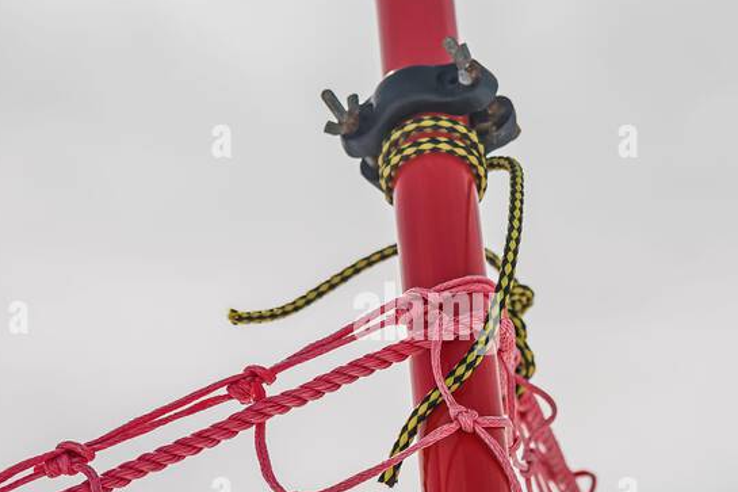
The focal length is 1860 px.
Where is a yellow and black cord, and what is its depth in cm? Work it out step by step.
Location: (501, 262)
Edges: (393, 484), (461, 119)
Size in the image = √((461 - 393)² + (484 - 119)²) = 371 px
Physical size ≈ 14.7 cm
Depth = focal length · physical size / size in the image = 1860 · 14.7 / 371 = 73.7 cm
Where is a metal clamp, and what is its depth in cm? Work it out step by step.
Location: (423, 100)
Edges: (325, 125), (504, 95)
Size in the image = √((504 - 325)² + (125 - 95)²) = 181 px
Physical size ≈ 7.3 cm
Depth = focal length · physical size / size in the image = 1860 · 7.3 / 181 = 75.0 cm
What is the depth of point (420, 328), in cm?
69.8
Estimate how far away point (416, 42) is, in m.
0.768
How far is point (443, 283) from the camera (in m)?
0.708
